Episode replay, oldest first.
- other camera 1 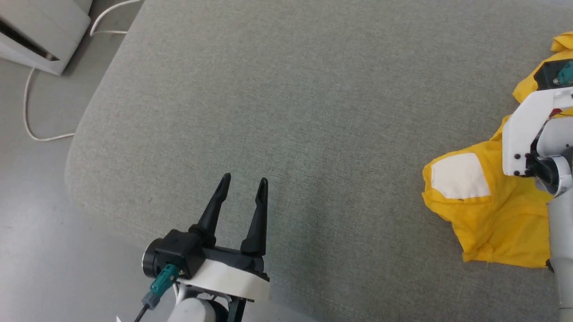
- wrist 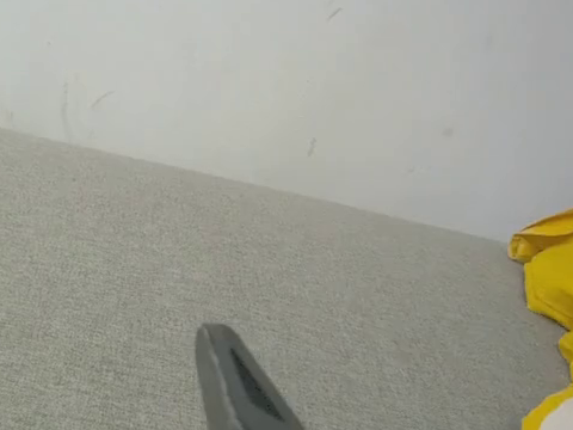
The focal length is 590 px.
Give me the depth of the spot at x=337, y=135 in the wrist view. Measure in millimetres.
The distance between the lens and the spot at x=337, y=135 in the wrist view is 657 mm.
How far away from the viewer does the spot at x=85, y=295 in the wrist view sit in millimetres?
The camera is separated from the spot at x=85, y=295 in the wrist view by 274 mm.
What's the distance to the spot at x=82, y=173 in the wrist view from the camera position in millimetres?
From where the picture was taken, the spot at x=82, y=173 in the wrist view is about 400 mm away.
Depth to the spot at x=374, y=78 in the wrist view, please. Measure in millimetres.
The spot at x=374, y=78 in the wrist view lies at roughly 633 mm from the camera.
